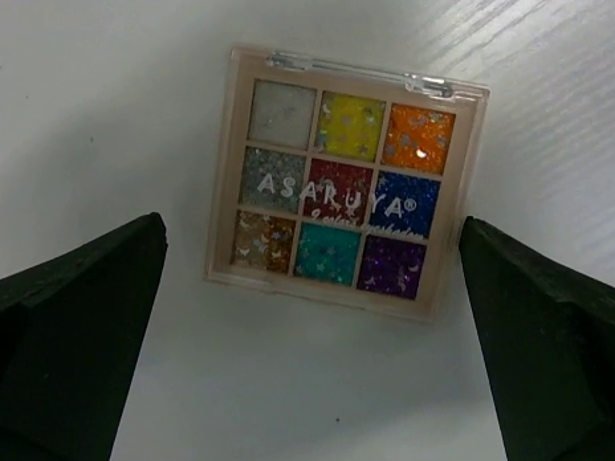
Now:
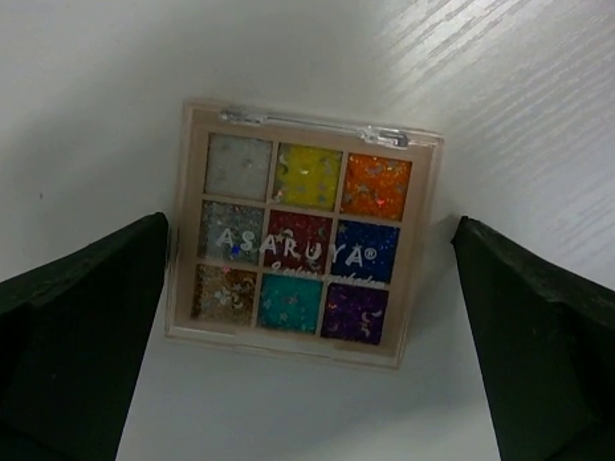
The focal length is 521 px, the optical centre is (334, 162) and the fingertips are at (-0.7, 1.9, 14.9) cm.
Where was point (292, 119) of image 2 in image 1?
[337, 67]
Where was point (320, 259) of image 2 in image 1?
[359, 210]
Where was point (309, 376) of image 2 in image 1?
[343, 329]
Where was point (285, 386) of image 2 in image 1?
[319, 337]
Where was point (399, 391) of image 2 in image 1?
[433, 349]
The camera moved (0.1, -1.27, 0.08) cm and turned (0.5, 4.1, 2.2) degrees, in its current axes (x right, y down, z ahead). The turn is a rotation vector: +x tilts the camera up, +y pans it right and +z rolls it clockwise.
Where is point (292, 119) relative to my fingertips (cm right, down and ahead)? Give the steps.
Match in image 1: (337, 67)
Lens distortion: small
Corrected for the turn = (337, 67) rotated by (-0.5, -4.1, -2.2) degrees = (296, 72)
Shift in y = 72 - 119 = -47 px
Pixels from centre = 72 - 162 = -90 px
Depth = (focal length * move down - pixels from centre * move ahead) / shift = (521 * (-1.27) - (-90) * 0.08) / (-47) = (-661.67 - (-7.2)) / (-47) = -654.47 / (-47) = 13.9 cm
Right of the camera = (x - centre x) * depth / focal length = (292 - 334) * 13.9 / 521 = -1.1 cm
Down from the camera = (y - centre y) * depth / focal length = (119 - 162) * 13.9 / 521 = -1.1 cm
From the fingertips = (right, down, depth) - fingertips = (-1.1, -1.1, 13.9) - (-0.7, 1.9, 14.9) = (-0.4, -3.0, -1.0) cm
If I closed now, would that point be between the fingertips? no
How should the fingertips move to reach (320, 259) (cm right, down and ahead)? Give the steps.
Match in image 1: (359, 210)
Lens distortion: small
Corrected for the turn = (359, 210) rotated by (-0.5, -4.1, -2.2) degrees = (324, 214)
Shift in y = 214 - 259 = -45 px
Pixels from centre = 214 - 162 = 52 px
Depth = (focal length * move down - pixels from centre * move ahead) / shift = (521 * (-1.27) - 52 * 0.08) / (-45) = (-661.67 - 4.16) / (-45) = -665.83 / (-45) = 14.8 cm
Right of the camera = (x - centre x) * depth / focal length = (320 - 334) * 14.8 / 521 = -0.4 cm
Down from the camera = (y - centre y) * depth / focal length = (259 - 162) * 14.8 / 521 = 2.8 cm
From the fingertips = (right, down, depth) - fingertips = (-0.4, 2.8, 14.8) - (-0.7, 1.9, 14.9) = (0.3, 0.9, -0.1) cm
If I closed now, would that point be between the fingertips? yes
